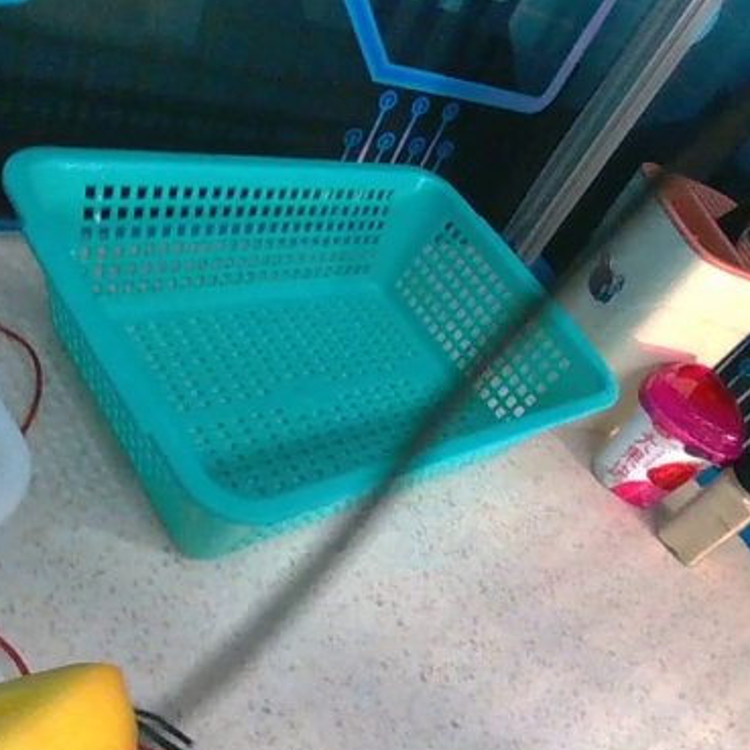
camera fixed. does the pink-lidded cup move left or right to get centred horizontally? left
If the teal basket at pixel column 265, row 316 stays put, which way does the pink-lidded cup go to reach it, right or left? left
